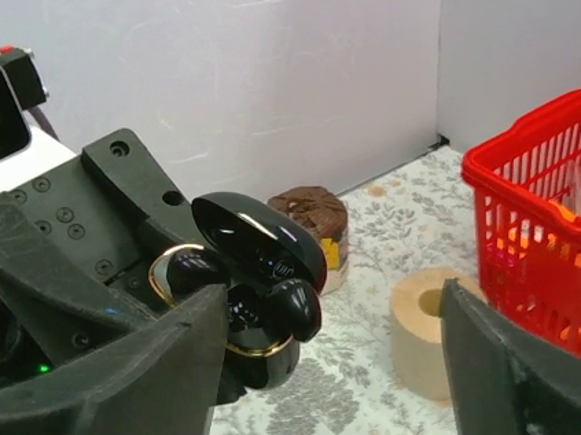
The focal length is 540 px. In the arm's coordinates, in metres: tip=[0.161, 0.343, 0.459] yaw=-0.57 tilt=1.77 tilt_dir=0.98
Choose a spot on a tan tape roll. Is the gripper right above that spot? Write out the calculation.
Tan tape roll: at (415, 301)
Going straight down, the gripper lands: below the image
Gap right in the image ≈ 0.052 m
Gap up in the image ≈ 0.304 m
Image right, in the arm's axes = (cos(yaw), sin(yaw)) = (cos(-0.57), sin(-0.57)) = (0.842, -0.540)
Image up, in the arm's axes = (-sin(yaw), cos(yaw)) = (0.540, 0.842)
Move = gap right * image right + gap up * image up = 0.052 * (0.842, -0.540) + 0.304 * (0.540, 0.842) = (0.208, 0.228) m
New position = tip + move = (0.161, 0.343) + (0.208, 0.228) = (0.369, 0.571) m
Distance to move = sqrt(0.208^2 + 0.228^2) = 0.309 m
Lined up (within 0.02 m)? 0.309 >= 0.02, so no
